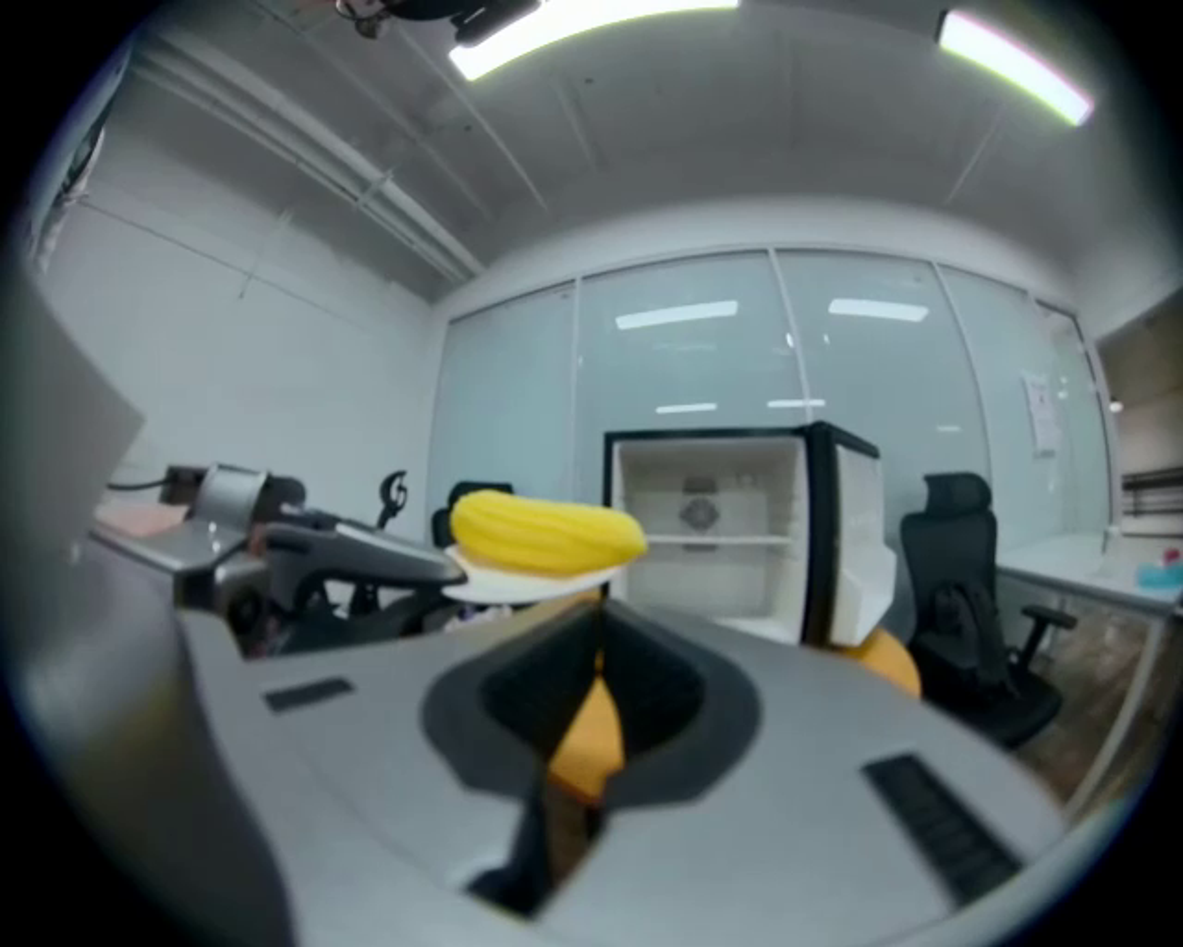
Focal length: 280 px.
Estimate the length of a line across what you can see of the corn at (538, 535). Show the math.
Real size ≈ 14.4 cm
Endpoints: (452, 522), (644, 552)
Size in the image = √((644 − 452)² + (552 − 522)²) = 194 px
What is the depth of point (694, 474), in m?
0.675
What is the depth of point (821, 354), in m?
0.942
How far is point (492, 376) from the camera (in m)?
1.559
